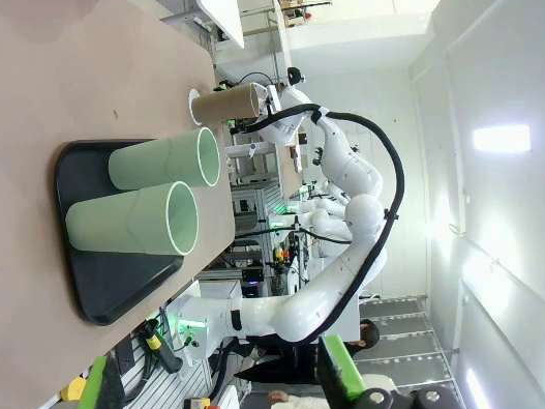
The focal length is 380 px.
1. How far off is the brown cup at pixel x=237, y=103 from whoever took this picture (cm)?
Somewhere near 92 centimetres.
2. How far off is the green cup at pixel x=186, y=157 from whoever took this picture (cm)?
Somewhere near 52 centimetres.
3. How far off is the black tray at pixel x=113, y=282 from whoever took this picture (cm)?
Somewhere near 57 centimetres.
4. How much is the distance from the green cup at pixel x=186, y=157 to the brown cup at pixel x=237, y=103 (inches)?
roughly 18 inches
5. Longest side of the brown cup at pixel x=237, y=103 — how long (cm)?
About 18 centimetres.
